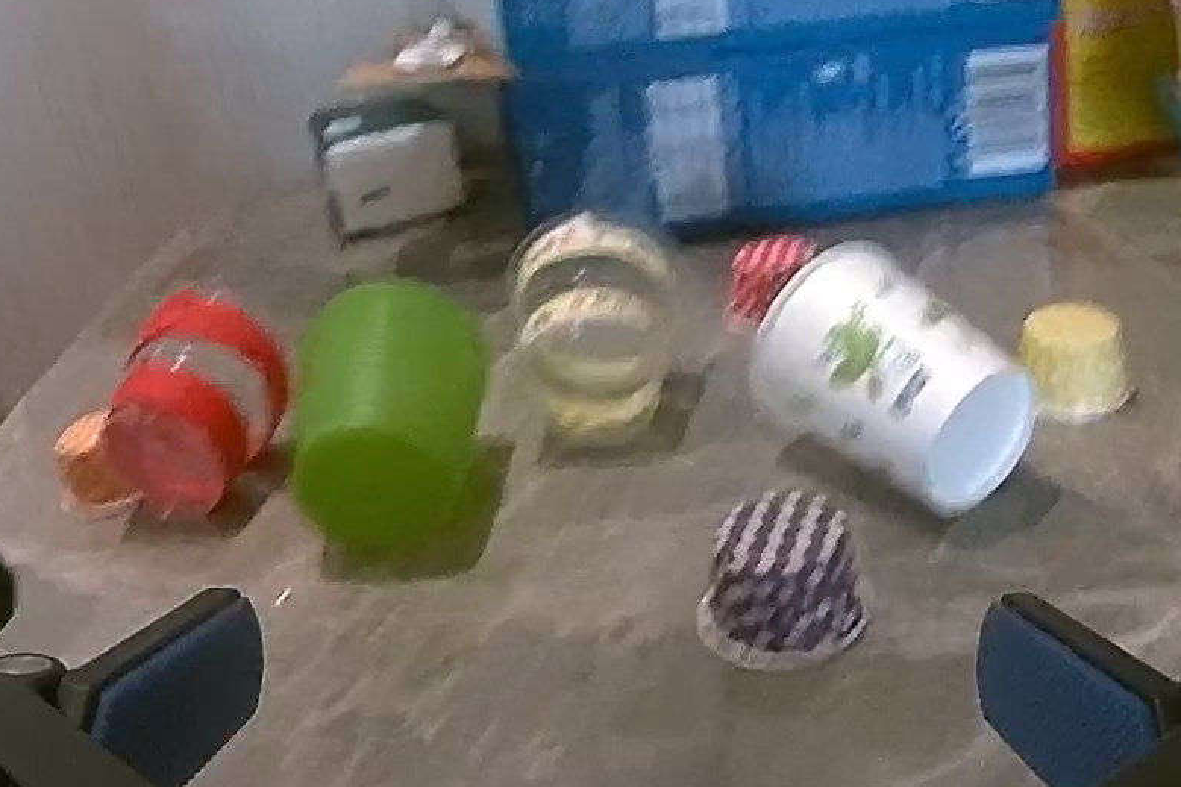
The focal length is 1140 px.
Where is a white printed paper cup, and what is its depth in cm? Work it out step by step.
Location: (889, 370)
Opposite edges: (779, 295), (1004, 482)
Span in the image = sqrt((1004 - 779)**2 + (482 - 295)**2) = 293 px
Real span ~ 9.4 cm
Distance from the camera = focal length * real span / span in the image = 1140 * 9.4 / 293 = 36.6 cm
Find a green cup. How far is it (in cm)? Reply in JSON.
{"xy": [384, 413], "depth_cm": 34.8}
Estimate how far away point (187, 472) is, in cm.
39.0
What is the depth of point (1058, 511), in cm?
33.6
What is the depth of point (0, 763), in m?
0.069
